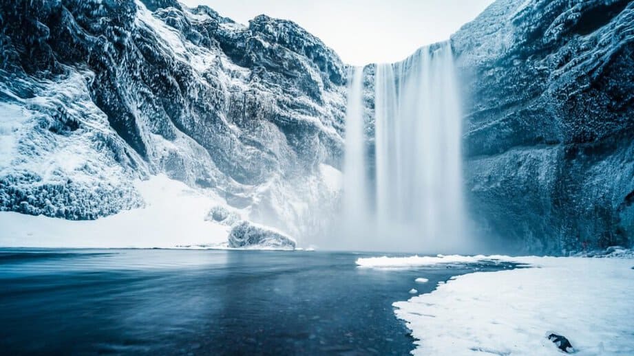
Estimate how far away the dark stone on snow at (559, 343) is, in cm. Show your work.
Edge pixels: (549, 334), (569, 352)
Physical size ≈ 33.8 cm
Size in the image = sqrt((569 - 549)^2 + (352 - 334)^2) = 27 px
Focal length ≈ 280 px
Distance = focal length * physical size / size in the image = 280 * 33.8 / 27 = 350.5 cm
